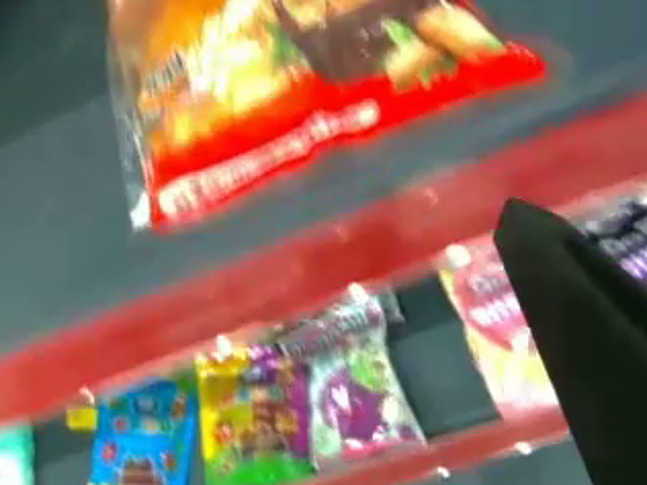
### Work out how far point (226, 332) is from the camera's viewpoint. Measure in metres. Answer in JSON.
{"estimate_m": 0.304}

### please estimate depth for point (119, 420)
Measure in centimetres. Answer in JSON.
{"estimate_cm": 67.9}

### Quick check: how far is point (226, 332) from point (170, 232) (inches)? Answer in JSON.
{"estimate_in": 2.1}

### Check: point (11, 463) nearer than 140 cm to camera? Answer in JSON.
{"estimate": true}

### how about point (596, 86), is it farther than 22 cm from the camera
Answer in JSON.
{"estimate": true}

